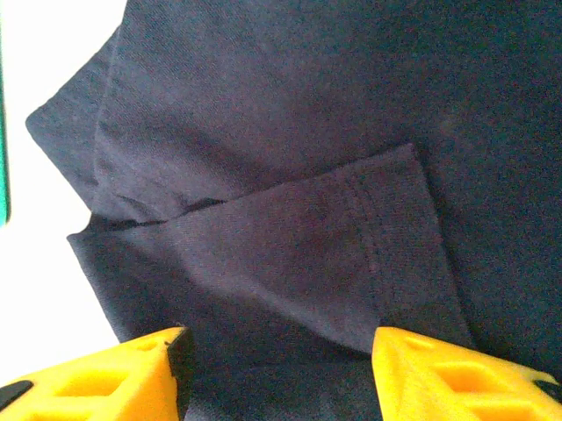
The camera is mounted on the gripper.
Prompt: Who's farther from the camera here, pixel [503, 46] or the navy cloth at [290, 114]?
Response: The navy cloth at [290, 114] is the farther one.

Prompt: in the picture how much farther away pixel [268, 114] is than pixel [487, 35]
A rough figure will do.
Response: Looks like 22 millimeters.

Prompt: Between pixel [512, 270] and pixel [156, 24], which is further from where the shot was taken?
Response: I'd go with pixel [156, 24].

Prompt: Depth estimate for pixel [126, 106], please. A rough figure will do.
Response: Approximately 121 millimeters.

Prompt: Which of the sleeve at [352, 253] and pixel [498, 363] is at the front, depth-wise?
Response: Pixel [498, 363].

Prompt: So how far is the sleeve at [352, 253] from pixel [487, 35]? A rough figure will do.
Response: Just about 64 millimeters.

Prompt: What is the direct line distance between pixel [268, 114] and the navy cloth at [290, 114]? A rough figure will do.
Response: Estimated: 7 millimeters.

